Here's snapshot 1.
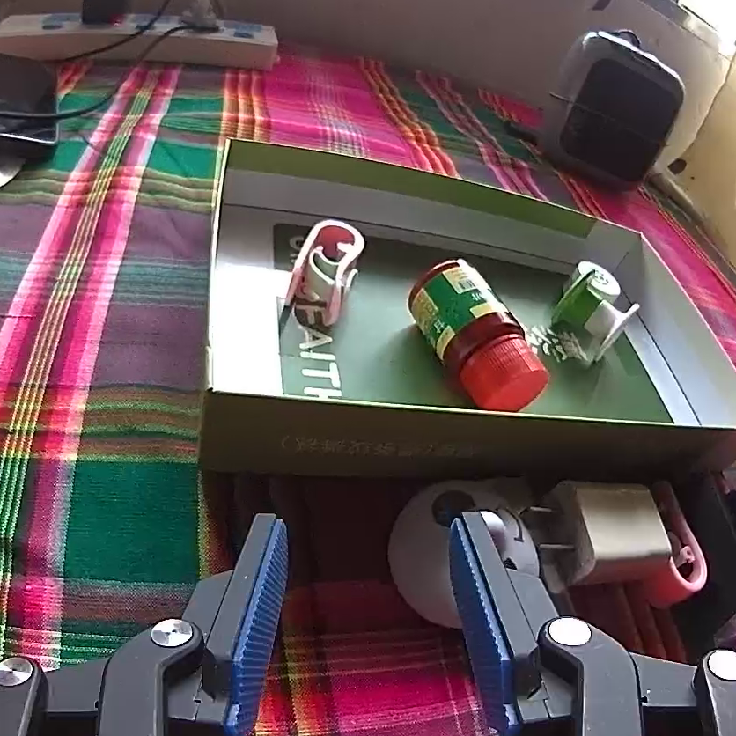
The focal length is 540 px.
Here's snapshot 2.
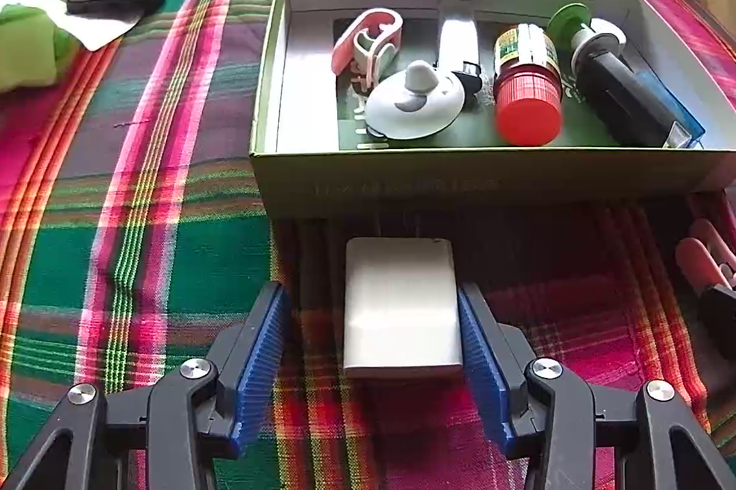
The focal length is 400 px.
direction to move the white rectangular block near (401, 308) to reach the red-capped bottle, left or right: right
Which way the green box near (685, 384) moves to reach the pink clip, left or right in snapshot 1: left.
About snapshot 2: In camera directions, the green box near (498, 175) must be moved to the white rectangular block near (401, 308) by 0.034 m to the left, 0.037 m down and 0.021 m back.
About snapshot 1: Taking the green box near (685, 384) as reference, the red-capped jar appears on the left side in the photo.
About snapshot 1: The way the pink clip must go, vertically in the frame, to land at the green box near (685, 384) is down.
